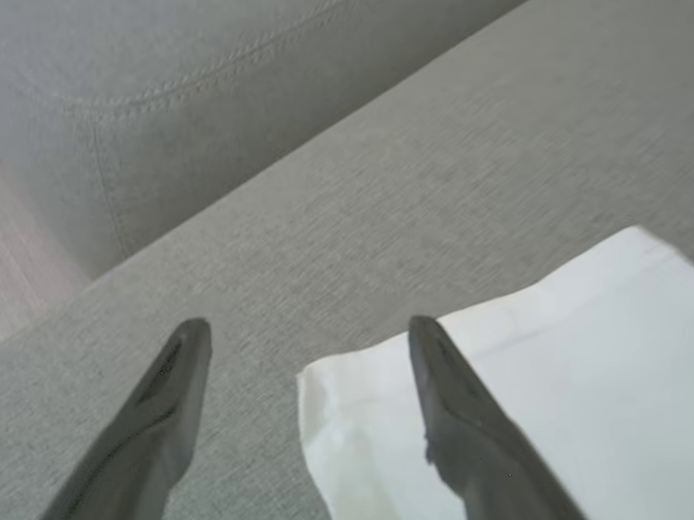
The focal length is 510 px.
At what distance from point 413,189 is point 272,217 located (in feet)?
0.193

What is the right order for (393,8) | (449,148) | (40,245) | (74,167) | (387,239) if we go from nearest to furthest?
(387,239)
(449,148)
(74,167)
(393,8)
(40,245)

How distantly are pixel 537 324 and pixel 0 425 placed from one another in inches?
7.37

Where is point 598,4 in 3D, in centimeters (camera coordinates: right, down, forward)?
(13.5, -13.7, 28.7)

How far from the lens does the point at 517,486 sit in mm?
67

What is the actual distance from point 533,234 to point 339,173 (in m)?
0.083

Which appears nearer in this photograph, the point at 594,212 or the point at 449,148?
the point at 594,212

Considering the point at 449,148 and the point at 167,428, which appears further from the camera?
the point at 449,148

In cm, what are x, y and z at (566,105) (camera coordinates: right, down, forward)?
(9.7, -6.8, 23.6)

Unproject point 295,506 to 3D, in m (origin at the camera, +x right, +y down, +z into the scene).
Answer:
(-0.015, 0.072, 0.142)

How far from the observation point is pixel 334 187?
0.715 ft

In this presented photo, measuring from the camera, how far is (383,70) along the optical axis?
14.89 inches

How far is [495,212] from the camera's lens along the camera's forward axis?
20.1 centimetres

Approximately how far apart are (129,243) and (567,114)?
26.7 centimetres

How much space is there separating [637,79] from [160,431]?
0.259m

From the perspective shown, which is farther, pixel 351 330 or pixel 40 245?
pixel 40 245

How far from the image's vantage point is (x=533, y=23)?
0.926 ft

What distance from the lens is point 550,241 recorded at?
0.628 feet

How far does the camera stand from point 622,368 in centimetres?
16.3

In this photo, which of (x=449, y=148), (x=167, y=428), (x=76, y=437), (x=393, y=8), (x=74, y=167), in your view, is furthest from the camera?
(x=393, y=8)

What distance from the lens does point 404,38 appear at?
381mm

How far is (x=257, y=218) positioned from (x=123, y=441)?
0.490 ft

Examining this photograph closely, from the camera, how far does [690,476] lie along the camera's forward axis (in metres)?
0.145
